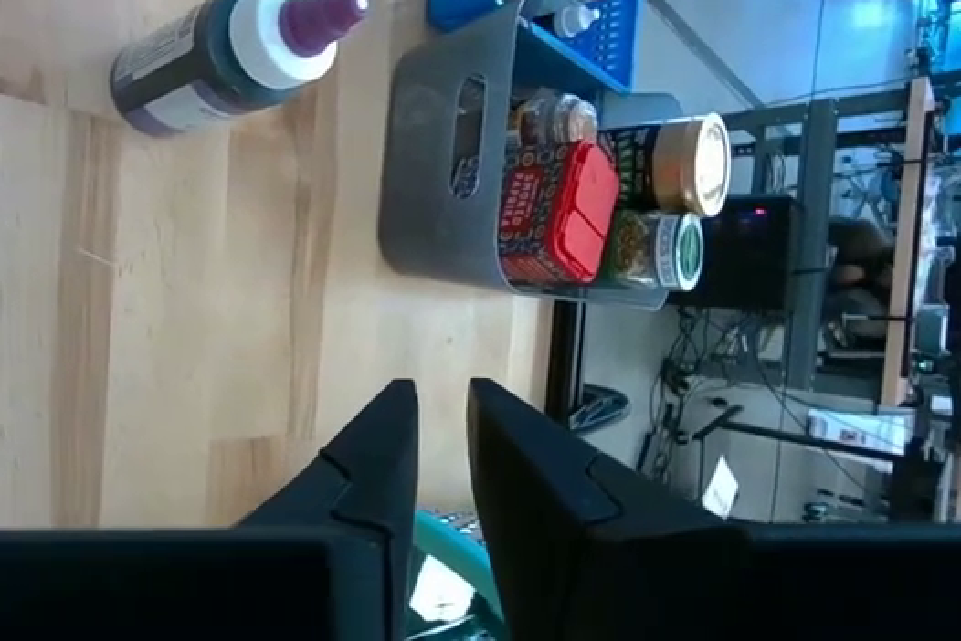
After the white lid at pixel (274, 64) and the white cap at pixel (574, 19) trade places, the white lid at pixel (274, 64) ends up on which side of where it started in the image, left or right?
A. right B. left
A.
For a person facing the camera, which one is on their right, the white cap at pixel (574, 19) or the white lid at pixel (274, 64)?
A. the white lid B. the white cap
A.
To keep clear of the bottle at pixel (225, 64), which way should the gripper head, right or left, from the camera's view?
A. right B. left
A.
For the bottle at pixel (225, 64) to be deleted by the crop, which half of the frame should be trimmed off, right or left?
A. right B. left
B.
